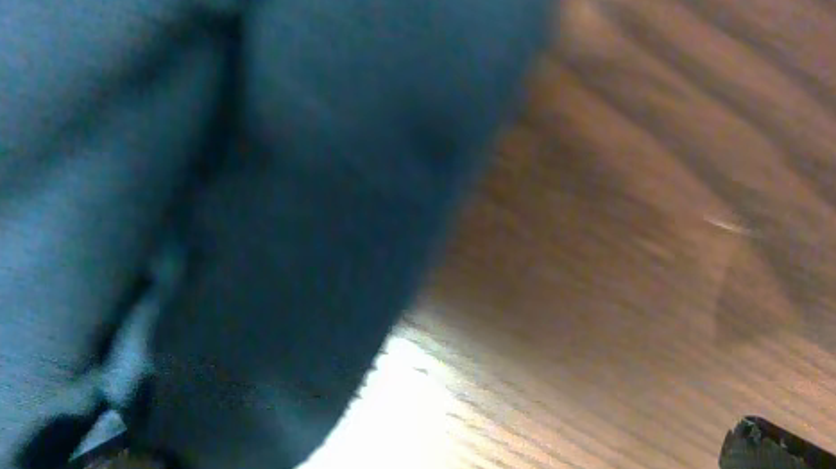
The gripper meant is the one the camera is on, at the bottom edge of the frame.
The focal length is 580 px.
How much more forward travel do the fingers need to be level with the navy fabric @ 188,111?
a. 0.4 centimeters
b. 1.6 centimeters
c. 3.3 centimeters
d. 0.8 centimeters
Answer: c
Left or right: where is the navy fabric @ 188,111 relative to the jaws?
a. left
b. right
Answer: a
